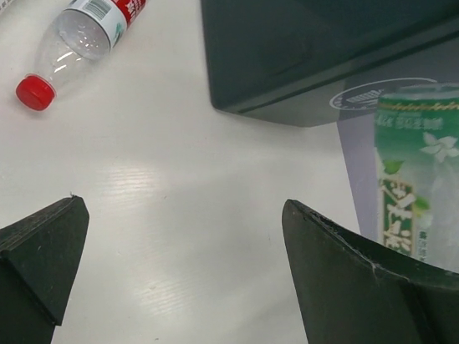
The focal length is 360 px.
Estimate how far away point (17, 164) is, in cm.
35.4
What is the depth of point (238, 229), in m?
0.53
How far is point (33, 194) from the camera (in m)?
0.36
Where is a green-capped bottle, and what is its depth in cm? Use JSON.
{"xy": [441, 122], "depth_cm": 18.0}
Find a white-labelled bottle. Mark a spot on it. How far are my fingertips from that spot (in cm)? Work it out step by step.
Where the fingertips would meet: pixel (183, 204), depth ≈ 14.9 cm
White-labelled bottle: pixel (84, 31), depth ≈ 36.6 cm
Forward = object depth - fingertip depth = 36.6 - 14.9 = 21.7 cm
Right of the fingertips ≈ -10.7 cm
Down from the fingertips ≈ -15.2 cm
Total distance = √(forward² + right² + down²) = √(21.7² + (-10.7)² + (-15.2)²) = 28.6 cm
